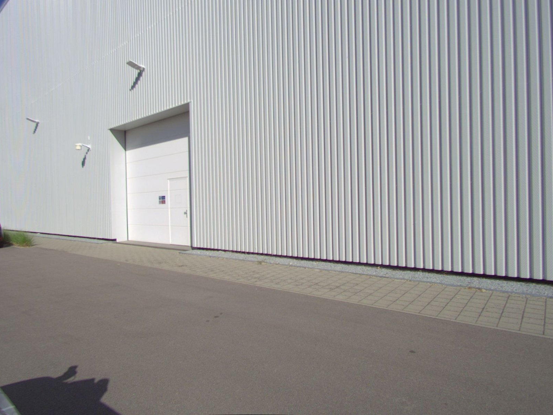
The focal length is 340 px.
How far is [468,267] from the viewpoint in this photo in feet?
19.3

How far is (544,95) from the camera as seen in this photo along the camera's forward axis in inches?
208

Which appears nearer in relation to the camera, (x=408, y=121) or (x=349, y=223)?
(x=408, y=121)

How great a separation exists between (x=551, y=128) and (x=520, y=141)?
1.29 ft

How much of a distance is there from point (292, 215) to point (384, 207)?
2106 mm

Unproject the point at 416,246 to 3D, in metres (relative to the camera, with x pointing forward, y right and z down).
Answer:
(6.33, 2.48, 0.68)

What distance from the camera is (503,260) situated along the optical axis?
5.58m

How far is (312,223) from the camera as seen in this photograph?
300 inches

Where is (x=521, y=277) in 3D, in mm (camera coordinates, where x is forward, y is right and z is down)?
(5454, 3663, 1022)

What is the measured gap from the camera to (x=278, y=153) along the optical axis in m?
8.12

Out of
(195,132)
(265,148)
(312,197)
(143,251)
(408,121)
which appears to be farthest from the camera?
(143,251)

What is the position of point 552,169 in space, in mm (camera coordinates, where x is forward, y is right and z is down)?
(5219, 3939, -521)

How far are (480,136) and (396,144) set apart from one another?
1299 mm

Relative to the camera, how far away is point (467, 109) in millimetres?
5841

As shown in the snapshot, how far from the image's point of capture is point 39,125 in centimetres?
1776

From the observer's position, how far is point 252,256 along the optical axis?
8510 millimetres

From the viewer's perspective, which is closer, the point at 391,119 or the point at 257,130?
the point at 391,119

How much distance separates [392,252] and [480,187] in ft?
5.95

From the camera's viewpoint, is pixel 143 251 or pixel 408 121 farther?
pixel 143 251

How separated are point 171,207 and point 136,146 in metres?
3.22

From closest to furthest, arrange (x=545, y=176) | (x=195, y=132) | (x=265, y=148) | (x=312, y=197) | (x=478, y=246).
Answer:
1. (x=545, y=176)
2. (x=478, y=246)
3. (x=312, y=197)
4. (x=265, y=148)
5. (x=195, y=132)

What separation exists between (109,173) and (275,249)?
27.8 feet

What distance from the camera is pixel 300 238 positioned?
25.6ft
